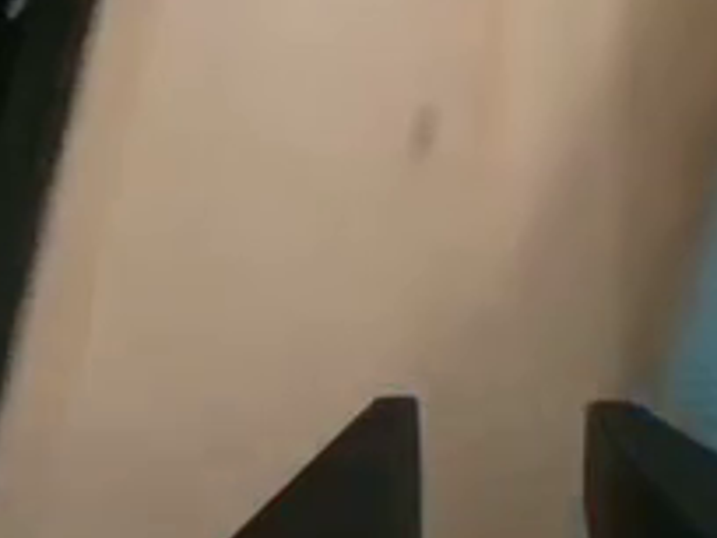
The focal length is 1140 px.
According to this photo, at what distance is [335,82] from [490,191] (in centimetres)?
2.4

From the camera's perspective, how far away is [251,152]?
14.1 centimetres

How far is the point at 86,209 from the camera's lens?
0.448 ft

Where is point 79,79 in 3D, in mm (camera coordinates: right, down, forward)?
(-34, -23, 142)

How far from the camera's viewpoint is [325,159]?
0.464 feet

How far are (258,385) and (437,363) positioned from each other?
0.83 inches

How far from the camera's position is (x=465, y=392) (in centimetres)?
13.4

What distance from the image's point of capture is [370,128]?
0.470 ft

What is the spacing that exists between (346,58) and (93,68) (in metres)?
0.031

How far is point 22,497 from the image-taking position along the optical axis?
12.5 centimetres

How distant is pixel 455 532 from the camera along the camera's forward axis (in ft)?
0.421

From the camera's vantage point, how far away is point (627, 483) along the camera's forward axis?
0.297ft

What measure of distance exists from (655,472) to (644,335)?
54 mm

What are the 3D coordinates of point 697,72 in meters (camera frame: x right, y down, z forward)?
(0.046, -0.027, 0.151)

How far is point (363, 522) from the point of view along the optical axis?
7.9 cm

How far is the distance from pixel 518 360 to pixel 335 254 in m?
0.025

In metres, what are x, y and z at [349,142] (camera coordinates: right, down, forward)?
(-0.001, -0.016, 0.143)

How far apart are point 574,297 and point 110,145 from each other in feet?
0.194
